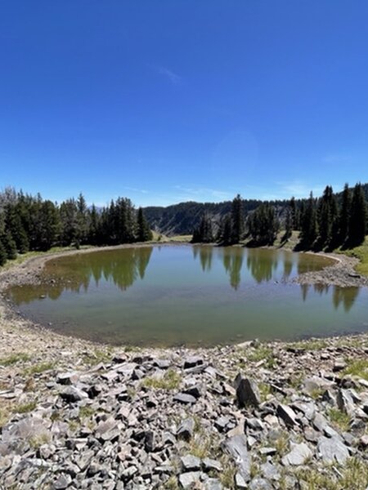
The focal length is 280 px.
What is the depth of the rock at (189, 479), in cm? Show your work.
Edge pixels: (178, 480), (200, 480)
Physical span ≈ 33.1 cm
Span in pixels = 200 − 178 = 22 px
Distance from the camera = focal length × physical span / span in pixels = 280 × 33.1 / 22 = 421.3 cm
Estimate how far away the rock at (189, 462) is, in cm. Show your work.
Edge pixels: (180, 462), (201, 462)
Physical span ≈ 32.4 cm
Span in pixels = 201 − 180 = 21 px
Distance from the camera = focal length × physical span / span in pixels = 280 × 32.4 / 21 = 432.0 cm
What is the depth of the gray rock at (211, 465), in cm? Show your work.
Edge pixels: (201, 466), (222, 466)
Physical span ≈ 32.1 cm
Span in pixels = 222 − 201 = 21 px
Distance from the camera = focal length × physical span / span in pixels = 280 × 32.1 / 21 = 428.0 cm
